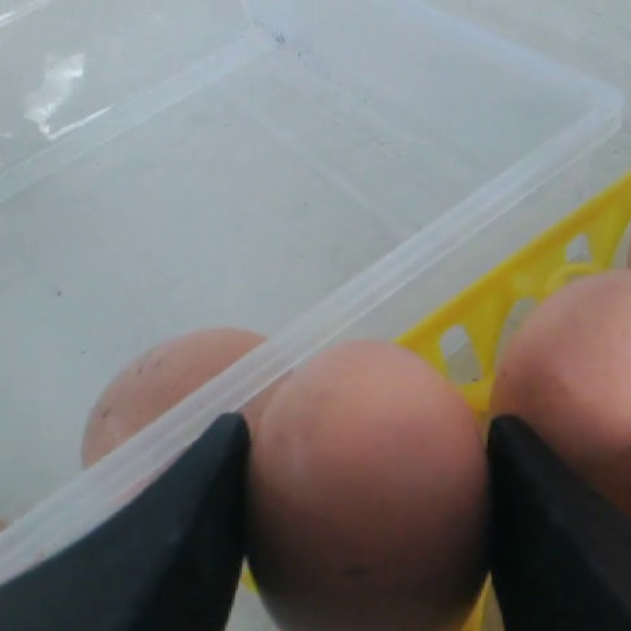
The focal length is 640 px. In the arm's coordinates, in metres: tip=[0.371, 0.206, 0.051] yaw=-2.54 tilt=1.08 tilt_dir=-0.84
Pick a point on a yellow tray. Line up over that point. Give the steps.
Yellow tray: pixel (546, 263)
Going straight down, the gripper lands at: (360, 477)
Gap right in the picture ≈ 0.046 m
Gap up in the picture ≈ 0.068 m
Picture right, in the arm's axes = (cos(yaw), sin(yaw)) = (cos(-2.54), sin(-2.54)) = (-0.824, -0.566)
Picture up, in the arm's axes = (-sin(yaw), cos(yaw)) = (0.566, -0.824)
Move = gap right × picture right + gap up × picture up = 0.046 × (-0.824, -0.566) + 0.068 × (0.566, -0.824) = (0.001, -0.082) m
New position = tip + move = (0.371, 0.206) + (0.001, -0.082) = (0.372, 0.124) m
Length of the move = √(0.001² + (-0.082)²) = 0.082 m
Lined up before moving (within 0.02 m)? 0.082 ≥ 0.02, so no
